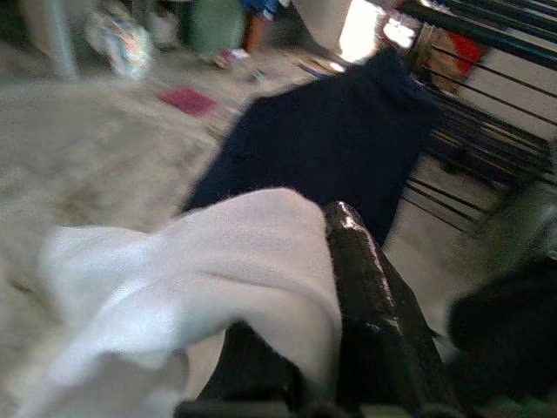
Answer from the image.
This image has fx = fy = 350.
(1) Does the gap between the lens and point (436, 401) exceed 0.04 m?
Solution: Yes
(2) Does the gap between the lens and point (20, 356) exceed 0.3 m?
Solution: Yes
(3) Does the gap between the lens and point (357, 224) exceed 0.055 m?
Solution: Yes
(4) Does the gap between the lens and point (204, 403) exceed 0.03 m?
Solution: Yes
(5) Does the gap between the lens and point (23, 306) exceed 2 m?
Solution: No
